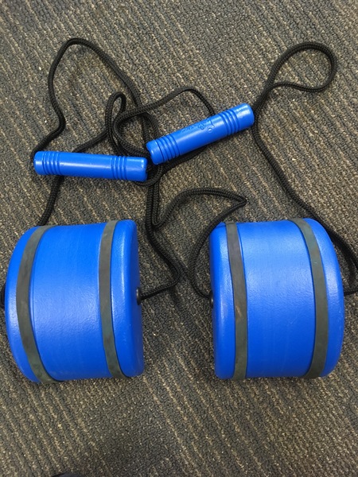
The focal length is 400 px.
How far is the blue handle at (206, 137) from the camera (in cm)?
42.0
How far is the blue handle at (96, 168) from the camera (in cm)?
41.8
